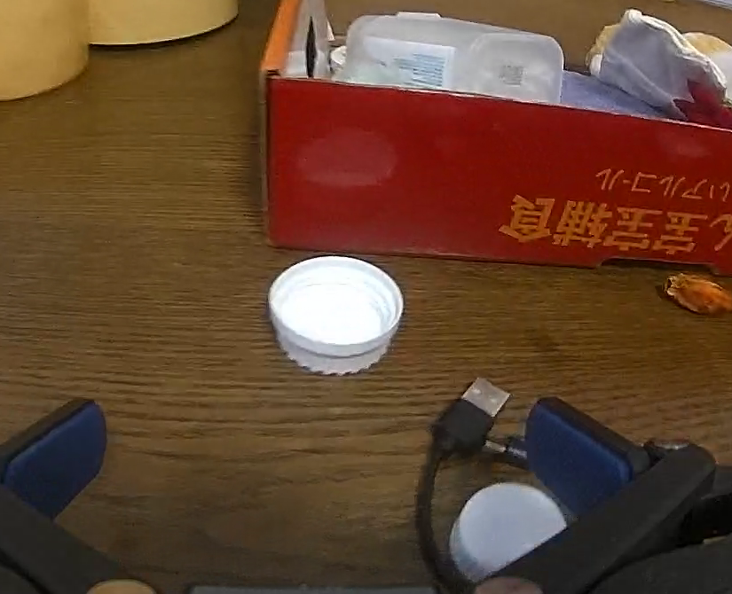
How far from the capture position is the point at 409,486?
0.179 meters

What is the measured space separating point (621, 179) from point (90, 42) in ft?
1.137

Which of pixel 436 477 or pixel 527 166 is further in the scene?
pixel 527 166

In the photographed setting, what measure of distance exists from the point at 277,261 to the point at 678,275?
161 millimetres

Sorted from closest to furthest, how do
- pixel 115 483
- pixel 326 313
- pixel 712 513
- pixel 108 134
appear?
1. pixel 712 513
2. pixel 115 483
3. pixel 326 313
4. pixel 108 134

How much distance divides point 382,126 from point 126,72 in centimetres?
23.3

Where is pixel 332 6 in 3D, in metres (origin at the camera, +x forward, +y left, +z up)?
(0.400, 0.020, 0.187)

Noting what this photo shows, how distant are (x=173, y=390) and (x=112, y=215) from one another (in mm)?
101

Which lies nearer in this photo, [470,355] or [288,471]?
[288,471]

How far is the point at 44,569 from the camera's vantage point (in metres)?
0.063

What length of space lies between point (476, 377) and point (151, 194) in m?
0.160

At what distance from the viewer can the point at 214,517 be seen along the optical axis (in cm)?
16.4

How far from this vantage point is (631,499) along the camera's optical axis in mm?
83

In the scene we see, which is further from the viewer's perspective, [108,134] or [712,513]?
[108,134]

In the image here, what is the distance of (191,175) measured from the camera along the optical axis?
28.7cm

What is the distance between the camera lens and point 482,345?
8.74 inches

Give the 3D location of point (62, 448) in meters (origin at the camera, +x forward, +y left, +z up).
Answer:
(0.113, 0.056, -0.029)

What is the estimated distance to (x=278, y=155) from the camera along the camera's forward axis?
22.1cm

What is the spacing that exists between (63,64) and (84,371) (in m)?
0.237

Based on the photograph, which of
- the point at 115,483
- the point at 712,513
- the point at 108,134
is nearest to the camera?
the point at 712,513

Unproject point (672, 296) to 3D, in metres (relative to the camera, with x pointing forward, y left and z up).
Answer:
(0.249, -0.125, -0.002)

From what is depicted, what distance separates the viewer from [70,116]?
32.3 centimetres

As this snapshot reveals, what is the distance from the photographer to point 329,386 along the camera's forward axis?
0.203 metres
